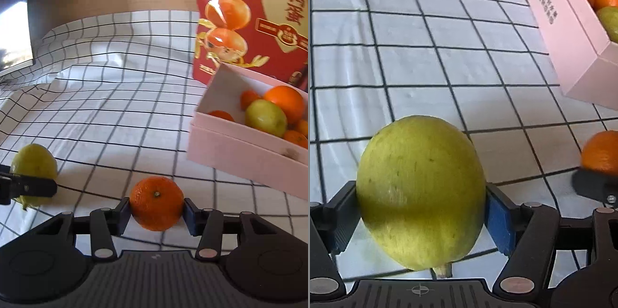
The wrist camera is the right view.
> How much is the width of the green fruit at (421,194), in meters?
0.051 metres
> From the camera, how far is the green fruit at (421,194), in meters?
0.118 metres
